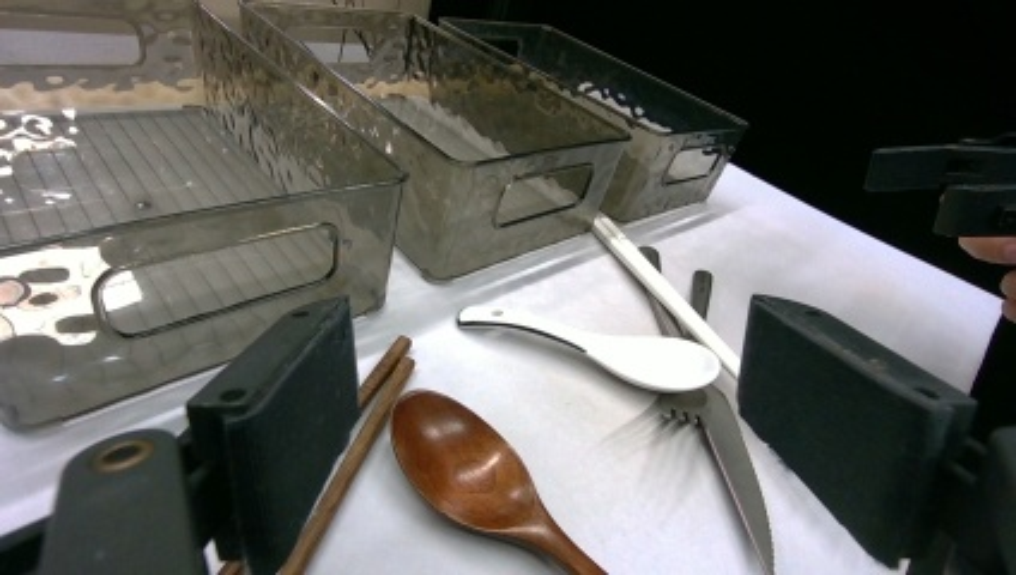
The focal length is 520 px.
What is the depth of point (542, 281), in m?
0.325
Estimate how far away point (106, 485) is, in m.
0.055
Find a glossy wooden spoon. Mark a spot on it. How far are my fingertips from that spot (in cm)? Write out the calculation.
Where the fingertips would meet: at (551, 323), depth ≈ 11.4 cm
Glossy wooden spoon: at (463, 468), depth ≈ 19.1 cm
Forward = object depth − fingertip depth = 19.1 − 11.4 = 7.7 cm
Right of the fingertips ≈ -2.6 cm
Down from the fingertips ≈ 5.9 cm
Straight-line distance = √(forward² + right² + down²) = √(7.7² + (-2.6)² + 5.9²) = 10.0 cm
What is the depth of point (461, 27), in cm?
52.4
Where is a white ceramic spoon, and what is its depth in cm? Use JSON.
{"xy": [664, 365], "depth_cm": 26.7}
